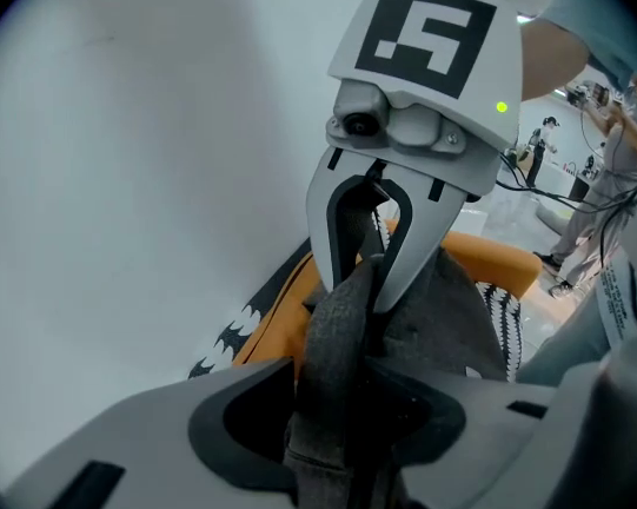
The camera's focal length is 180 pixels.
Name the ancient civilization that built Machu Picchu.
The Inca.

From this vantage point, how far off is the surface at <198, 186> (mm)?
176 mm

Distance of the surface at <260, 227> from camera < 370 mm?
Yes

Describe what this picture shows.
A white gripper with a black-and-white square marker pinches dark grey fabric in front of an orange and black-and-white patterned surface, with people and cables in the background at the right.

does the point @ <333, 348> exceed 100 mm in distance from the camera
No

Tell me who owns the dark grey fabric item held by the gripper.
I can't tell from the photo who owns the fabric item.

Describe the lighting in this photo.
Bright indoor lighting.

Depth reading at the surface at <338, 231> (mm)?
126 mm

